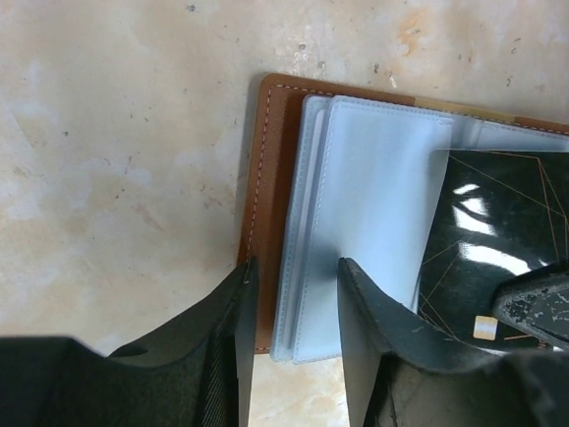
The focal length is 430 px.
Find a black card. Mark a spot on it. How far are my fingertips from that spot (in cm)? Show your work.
Where the fingertips would meet: at (296, 269), depth ≈ 14.9 cm
Black card: at (505, 222), depth ≈ 16.0 cm
Forward = object depth - fingertip depth = 16.0 - 14.9 = 1.1 cm
Right of the fingertips ≈ 7.9 cm
Down from the fingertips ≈ -1.6 cm
Total distance = √(forward² + right² + down²) = √(1.1² + 7.9² + (-1.6)²) = 8.1 cm
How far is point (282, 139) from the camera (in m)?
0.141
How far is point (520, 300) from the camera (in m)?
0.162
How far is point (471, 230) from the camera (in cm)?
16.2
